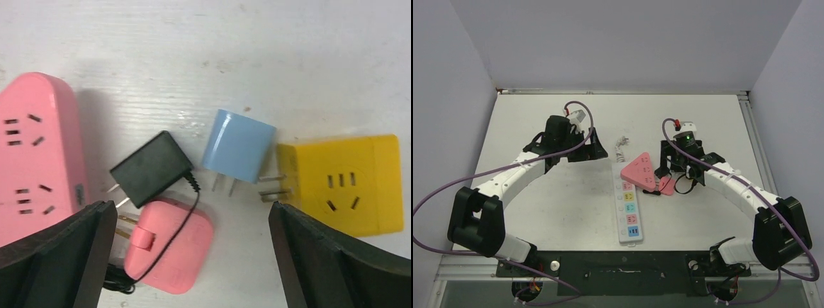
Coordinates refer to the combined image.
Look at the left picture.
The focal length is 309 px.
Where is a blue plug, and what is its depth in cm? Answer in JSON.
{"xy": [238, 146], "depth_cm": 20.9}
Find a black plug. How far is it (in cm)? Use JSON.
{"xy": [151, 168], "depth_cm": 21.3}
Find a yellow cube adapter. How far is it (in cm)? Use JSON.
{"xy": [342, 184], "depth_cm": 17.7}
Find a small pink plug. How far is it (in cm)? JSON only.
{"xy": [172, 244], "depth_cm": 22.7}
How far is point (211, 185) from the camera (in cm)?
23.9
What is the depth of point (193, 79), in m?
0.231
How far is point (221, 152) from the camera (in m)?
0.210
